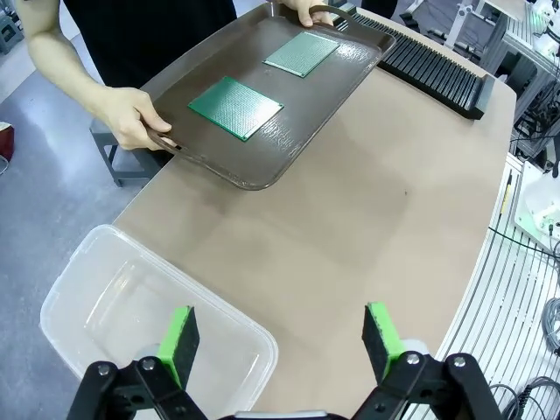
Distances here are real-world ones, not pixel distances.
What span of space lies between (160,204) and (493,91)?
2.923 ft

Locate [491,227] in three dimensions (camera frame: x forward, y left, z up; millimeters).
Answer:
(669, -529, -33)

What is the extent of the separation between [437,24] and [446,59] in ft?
7.798

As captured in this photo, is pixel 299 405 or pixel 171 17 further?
pixel 171 17

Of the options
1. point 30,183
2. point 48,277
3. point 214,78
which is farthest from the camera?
point 30,183

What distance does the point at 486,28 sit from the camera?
2.328 m

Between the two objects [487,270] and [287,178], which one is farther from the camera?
[487,270]

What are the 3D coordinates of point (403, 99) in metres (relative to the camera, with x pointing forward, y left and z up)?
(0.660, -0.285, 0.265)

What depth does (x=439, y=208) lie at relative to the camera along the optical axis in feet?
1.790

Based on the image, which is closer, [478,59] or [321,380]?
[321,380]

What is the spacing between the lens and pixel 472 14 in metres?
2.449

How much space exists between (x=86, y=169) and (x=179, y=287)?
1.527 m

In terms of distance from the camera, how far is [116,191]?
153.2cm

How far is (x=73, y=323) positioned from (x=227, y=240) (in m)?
0.312

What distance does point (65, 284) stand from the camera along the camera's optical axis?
394 mm

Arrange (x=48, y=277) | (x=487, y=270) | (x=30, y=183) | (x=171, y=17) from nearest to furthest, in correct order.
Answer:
(x=171, y=17) < (x=487, y=270) < (x=48, y=277) < (x=30, y=183)

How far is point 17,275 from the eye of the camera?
1322 mm

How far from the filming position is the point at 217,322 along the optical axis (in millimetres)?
458

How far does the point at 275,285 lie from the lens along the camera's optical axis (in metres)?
0.485

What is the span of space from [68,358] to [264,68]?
0.529 meters

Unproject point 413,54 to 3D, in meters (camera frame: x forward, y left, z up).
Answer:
(0.706, -0.350, 0.418)

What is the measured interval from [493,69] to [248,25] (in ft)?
5.116

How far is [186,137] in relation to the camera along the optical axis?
1.330ft
